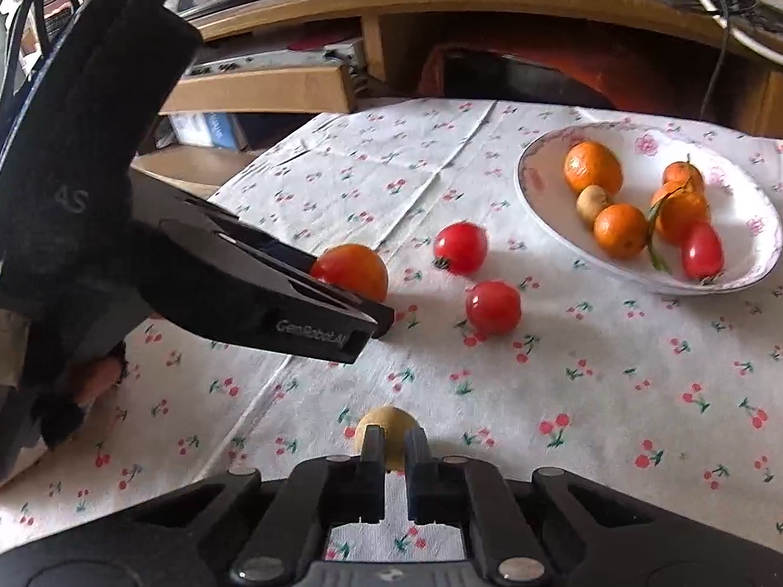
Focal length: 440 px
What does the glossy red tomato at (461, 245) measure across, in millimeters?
30 millimeters
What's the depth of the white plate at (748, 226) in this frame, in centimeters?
21.5 centimeters
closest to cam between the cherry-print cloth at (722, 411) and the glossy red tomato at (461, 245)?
The cherry-print cloth
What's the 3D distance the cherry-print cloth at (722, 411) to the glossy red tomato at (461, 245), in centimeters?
16.5 centimeters
